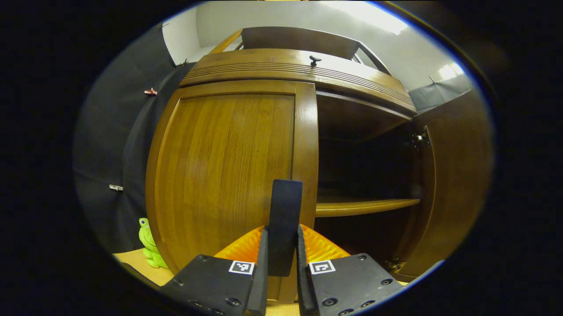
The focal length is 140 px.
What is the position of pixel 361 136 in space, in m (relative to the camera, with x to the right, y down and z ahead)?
(0.296, -0.098, 0.445)

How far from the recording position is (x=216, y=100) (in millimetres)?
195

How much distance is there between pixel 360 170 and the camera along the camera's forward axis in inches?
19.79

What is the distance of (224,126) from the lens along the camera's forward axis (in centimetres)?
18.7

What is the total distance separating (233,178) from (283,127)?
0.103m

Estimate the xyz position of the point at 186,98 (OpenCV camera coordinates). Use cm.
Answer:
(-17.2, -12.8, 19.4)

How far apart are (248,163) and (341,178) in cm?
46.5

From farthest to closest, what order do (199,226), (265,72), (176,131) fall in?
(265,72), (176,131), (199,226)

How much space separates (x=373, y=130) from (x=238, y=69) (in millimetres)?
405

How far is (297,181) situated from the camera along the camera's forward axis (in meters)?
0.133

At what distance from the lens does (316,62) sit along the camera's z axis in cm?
22.1

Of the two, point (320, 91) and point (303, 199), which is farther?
point (320, 91)

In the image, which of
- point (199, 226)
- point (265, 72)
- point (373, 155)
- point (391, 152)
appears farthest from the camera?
point (373, 155)

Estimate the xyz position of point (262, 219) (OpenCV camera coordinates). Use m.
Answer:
(-0.022, 0.085, 0.162)

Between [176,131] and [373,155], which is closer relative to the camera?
[176,131]

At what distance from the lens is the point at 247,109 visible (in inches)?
7.61

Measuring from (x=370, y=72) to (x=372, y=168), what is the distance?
357 millimetres

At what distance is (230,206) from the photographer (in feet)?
0.541

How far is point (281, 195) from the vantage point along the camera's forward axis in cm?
13.2

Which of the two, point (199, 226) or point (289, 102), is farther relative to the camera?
point (289, 102)

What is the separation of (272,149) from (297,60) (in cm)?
22.5

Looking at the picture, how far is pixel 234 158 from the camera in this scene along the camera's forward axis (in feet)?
0.587

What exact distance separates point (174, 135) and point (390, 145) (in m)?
0.525
